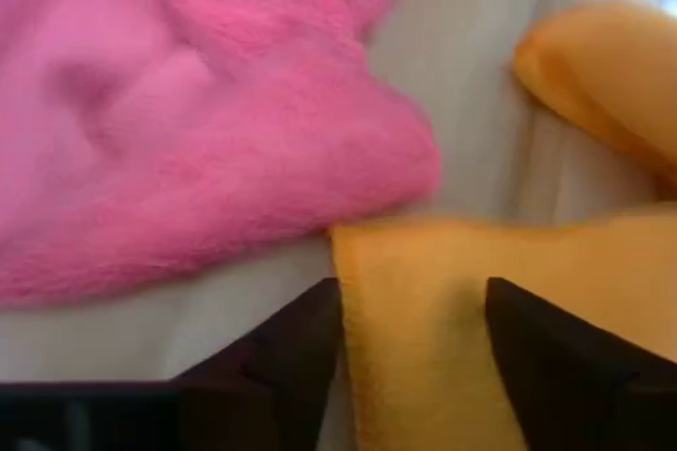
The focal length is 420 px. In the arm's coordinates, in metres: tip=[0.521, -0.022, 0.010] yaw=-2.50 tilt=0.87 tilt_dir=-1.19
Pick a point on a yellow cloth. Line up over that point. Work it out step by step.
Yellow cloth: pixel (649, 80)
Going straight down, the gripper lands at: (418, 295)
Gap right in the image: about 0.074 m
Gap up in the image: about 0.072 m
Image right, in the arm's axes = (cos(yaw), sin(yaw)) = (cos(-2.50), sin(-2.50)) = (-0.801, -0.598)
Image up, in the arm's axes = (-sin(yaw), cos(yaw)) = (0.598, -0.801)
Move = gap right * image right + gap up * image up = 0.074 * (-0.801, -0.598) + 0.072 * (0.598, -0.801) = (-0.016, -0.102) m
Goal = tip + move = (0.521, -0.022) + (-0.016, -0.102) = (0.505, -0.124) m
Length of the move = sqrt((-0.016)^2 + (-0.102)^2) = 0.103 m
Already lined up (within 0.02 m)? 0.103 >= 0.02, so no
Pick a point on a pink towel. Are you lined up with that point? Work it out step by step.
Pink towel: pixel (193, 130)
Going straight down, the gripper lands at: (418, 295)
Gap right in the image: about -0.063 m
Gap up in the image: about 0.039 m
Image right, in the arm's axes = (cos(yaw), sin(yaw)) = (cos(-2.50), sin(-2.50)) = (-0.801, -0.598)
Image up, in the arm's axes = (-sin(yaw), cos(yaw)) = (0.598, -0.801)
Move = gap right * image right + gap up * image up = -0.063 * (-0.801, -0.598) + 0.039 * (0.598, -0.801) = (0.074, 0.006) m
Goal = tip + move = (0.521, -0.022) + (0.074, 0.006) = (0.595, -0.016) m
Length of the move = sqrt(0.074^2 + 0.006^2) = 0.074 m
Lined up (within 0.02 m)? 0.074 >= 0.02, so no
